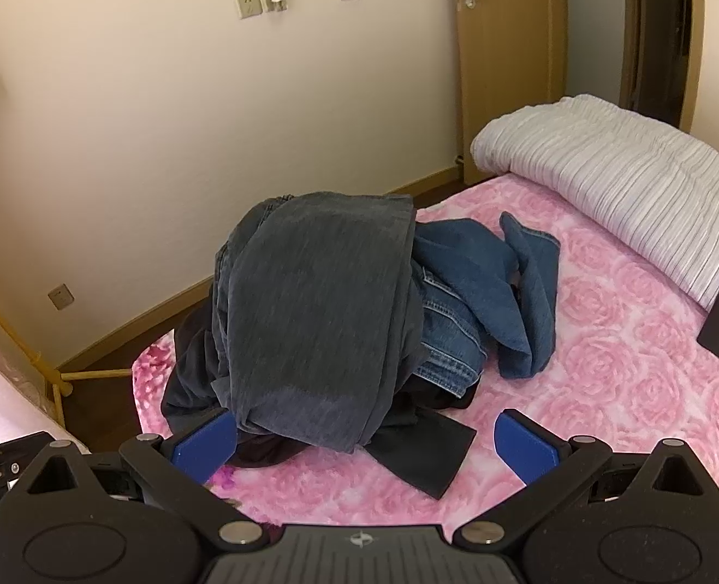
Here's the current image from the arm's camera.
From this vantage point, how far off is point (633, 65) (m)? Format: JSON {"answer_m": 2.18}
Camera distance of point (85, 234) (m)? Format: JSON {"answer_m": 1.23}
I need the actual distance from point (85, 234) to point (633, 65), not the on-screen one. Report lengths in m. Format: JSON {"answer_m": 3.49}
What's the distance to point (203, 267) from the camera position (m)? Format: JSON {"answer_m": 1.59}
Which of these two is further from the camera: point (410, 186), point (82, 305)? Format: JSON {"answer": "point (410, 186)"}
